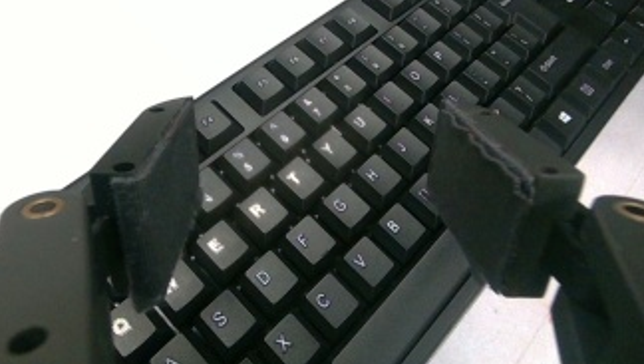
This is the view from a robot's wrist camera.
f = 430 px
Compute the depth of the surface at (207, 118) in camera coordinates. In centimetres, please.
16.3 cm
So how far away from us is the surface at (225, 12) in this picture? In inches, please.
8.7 in
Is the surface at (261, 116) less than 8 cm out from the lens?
no
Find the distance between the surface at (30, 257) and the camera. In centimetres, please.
6.2 cm
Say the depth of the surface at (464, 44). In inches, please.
8.1 in
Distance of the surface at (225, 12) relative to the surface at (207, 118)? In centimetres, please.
8.6 cm
